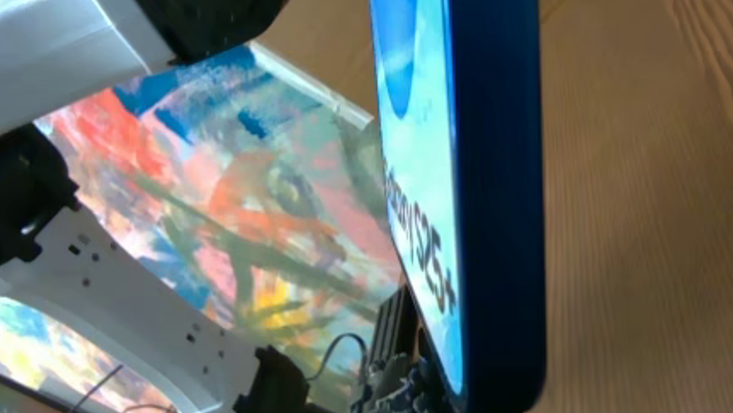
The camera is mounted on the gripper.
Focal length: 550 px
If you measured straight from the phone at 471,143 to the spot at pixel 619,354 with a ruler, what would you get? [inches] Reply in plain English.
The real-world distance between the phone at 471,143 and the spot at pixel 619,354 is approximately 13.5 in.
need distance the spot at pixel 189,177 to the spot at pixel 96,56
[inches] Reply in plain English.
Taking depth into account, the spot at pixel 189,177 and the spot at pixel 96,56 are 36.7 in apart.
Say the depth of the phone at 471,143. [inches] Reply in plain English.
The distance from the camera to the phone at 471,143 comes out to 1.7 in.
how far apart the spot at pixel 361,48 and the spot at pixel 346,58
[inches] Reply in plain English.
Measured point to point, the spot at pixel 361,48 and the spot at pixel 346,58 are 1.3 in apart.
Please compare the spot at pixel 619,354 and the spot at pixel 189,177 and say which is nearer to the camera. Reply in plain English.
Of the spot at pixel 619,354 and the spot at pixel 189,177, nearest the camera position is the spot at pixel 619,354.
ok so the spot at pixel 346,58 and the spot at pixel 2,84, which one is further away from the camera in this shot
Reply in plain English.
Checking the spot at pixel 346,58 against the spot at pixel 2,84, the farther from the camera turns out to be the spot at pixel 346,58.
